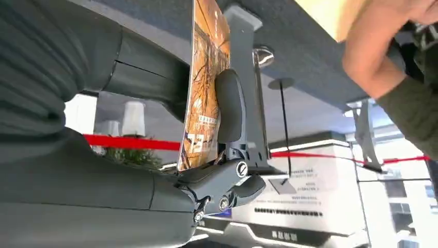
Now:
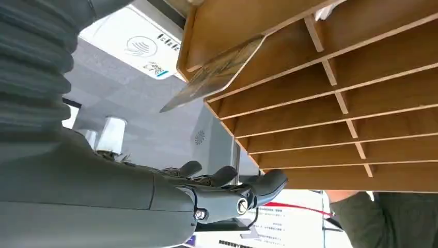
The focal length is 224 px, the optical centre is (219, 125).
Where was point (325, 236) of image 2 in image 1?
[360, 189]
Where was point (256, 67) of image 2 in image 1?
out of view
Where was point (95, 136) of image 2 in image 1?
[117, 125]
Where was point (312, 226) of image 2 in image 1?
[346, 179]
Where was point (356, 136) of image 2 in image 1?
out of view
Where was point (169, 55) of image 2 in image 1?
out of view
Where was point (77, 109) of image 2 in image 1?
[95, 99]
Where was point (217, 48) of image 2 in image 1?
out of view
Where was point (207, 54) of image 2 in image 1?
out of view
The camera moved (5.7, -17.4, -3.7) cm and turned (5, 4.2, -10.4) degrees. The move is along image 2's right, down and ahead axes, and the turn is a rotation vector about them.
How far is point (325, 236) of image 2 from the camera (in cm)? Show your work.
Match in image 1: (360, 189)
Lens distortion: small
Without the rotation = (360, 189) rotated by (-5, -4.2, 10.4) degrees = (327, 231)
Parallax in y = 231 - 236 = -5 px, too small to triangulate
Depth: about 558.0 cm
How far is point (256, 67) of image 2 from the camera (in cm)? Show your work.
Match in image 1: out of view, so can't triangulate
Depth: about 16.3 cm
